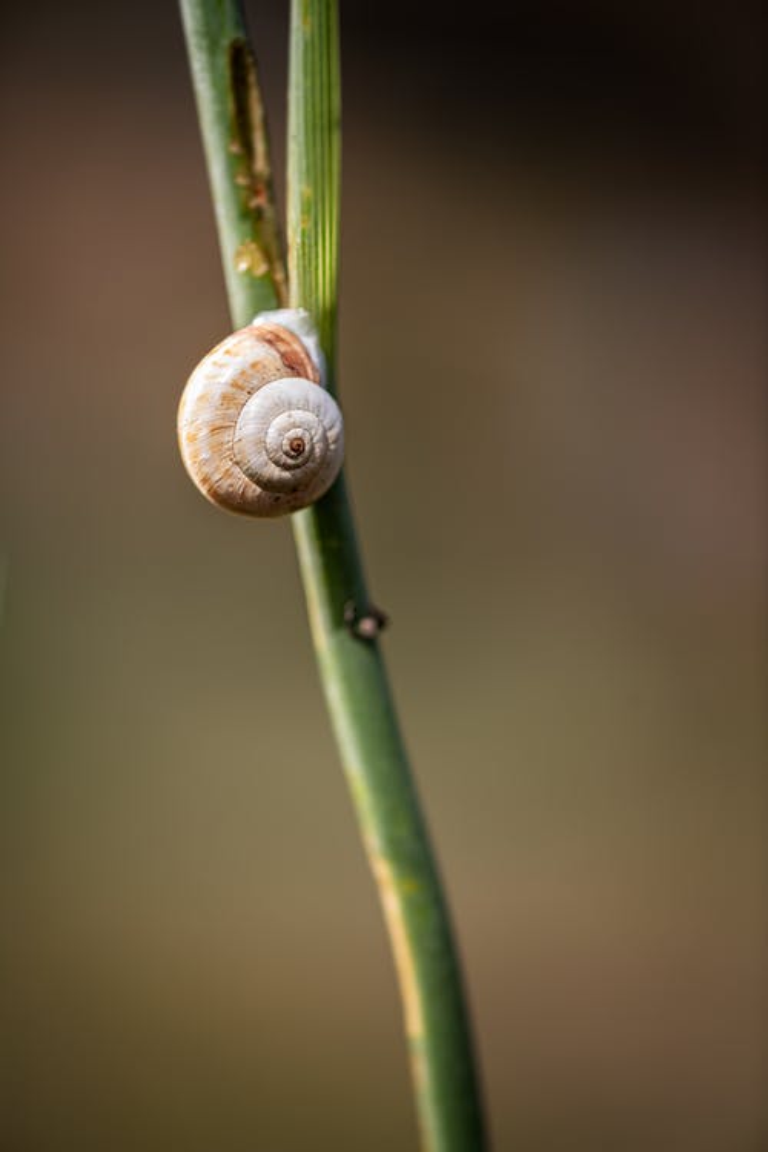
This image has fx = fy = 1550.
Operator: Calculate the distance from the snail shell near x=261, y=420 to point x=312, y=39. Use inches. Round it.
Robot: about 1 in
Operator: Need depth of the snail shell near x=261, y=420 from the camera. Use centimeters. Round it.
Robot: about 12 cm
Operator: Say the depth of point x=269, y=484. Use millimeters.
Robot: about 113 mm
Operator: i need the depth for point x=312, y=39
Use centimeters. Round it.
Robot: about 10 cm
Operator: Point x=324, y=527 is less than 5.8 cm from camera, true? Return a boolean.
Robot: false
